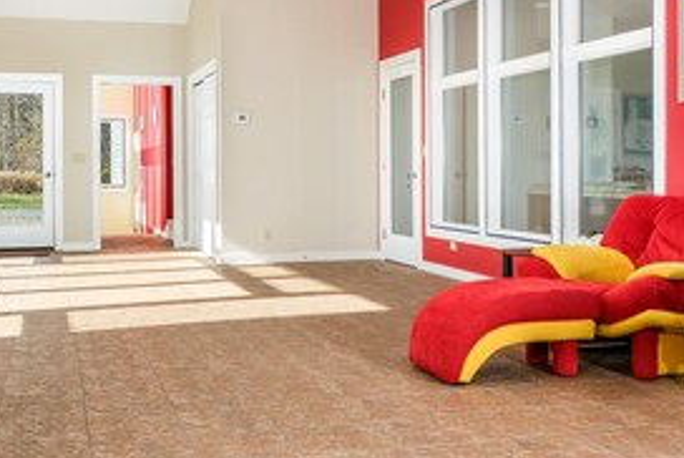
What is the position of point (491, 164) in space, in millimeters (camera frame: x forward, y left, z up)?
(7750, -1281, 553)

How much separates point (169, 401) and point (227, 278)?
181 inches

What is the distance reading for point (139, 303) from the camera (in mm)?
6921

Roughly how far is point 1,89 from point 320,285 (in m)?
5.76

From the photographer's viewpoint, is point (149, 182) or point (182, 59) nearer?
point (182, 59)

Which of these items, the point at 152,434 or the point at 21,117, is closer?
the point at 152,434

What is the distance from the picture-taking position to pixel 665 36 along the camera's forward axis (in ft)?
18.0

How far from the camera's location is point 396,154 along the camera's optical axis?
9.82 meters

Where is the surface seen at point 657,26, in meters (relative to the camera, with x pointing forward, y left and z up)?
(5.56, -1.93, 1.24)

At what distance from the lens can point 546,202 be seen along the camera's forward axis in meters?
7.02

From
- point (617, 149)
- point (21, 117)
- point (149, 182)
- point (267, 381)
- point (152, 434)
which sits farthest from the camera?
point (149, 182)

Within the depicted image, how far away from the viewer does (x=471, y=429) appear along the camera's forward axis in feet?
11.7

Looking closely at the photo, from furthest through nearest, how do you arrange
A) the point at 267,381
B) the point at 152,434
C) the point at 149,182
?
the point at 149,182
the point at 267,381
the point at 152,434

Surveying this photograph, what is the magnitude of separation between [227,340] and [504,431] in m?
2.29

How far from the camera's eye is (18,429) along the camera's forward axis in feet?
11.5

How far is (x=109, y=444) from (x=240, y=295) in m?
4.00

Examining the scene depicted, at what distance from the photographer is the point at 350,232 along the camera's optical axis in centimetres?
1007

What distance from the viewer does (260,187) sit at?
9714mm

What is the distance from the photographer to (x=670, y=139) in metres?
5.49

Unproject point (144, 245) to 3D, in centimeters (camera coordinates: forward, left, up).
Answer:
(1231, 275, -23)

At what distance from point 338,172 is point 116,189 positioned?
7.68 metres

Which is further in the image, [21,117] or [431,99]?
[21,117]

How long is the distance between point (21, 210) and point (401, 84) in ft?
17.2
